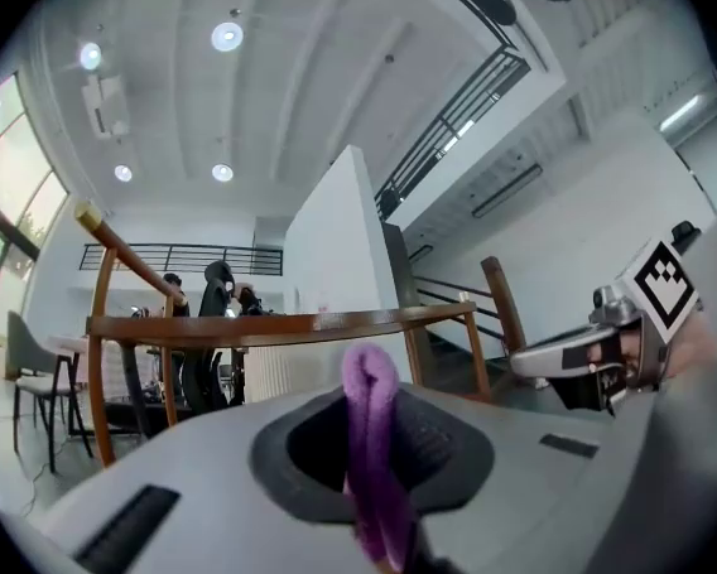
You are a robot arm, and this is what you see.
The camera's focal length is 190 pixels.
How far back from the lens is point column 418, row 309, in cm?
28.1
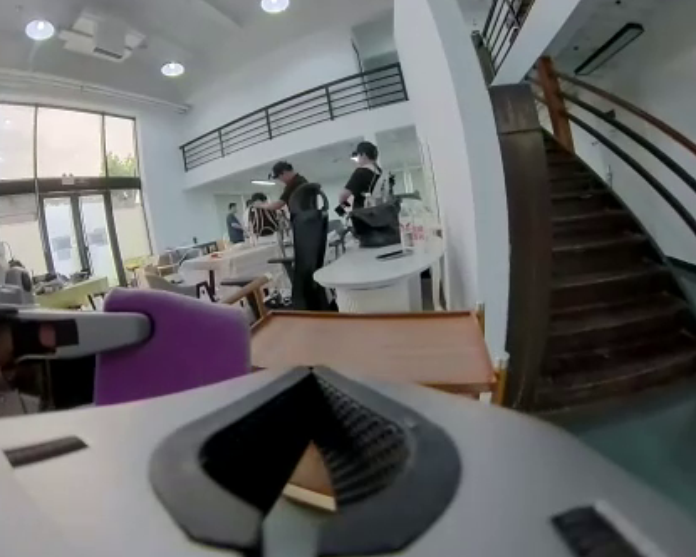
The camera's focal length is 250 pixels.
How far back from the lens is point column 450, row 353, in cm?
48.7
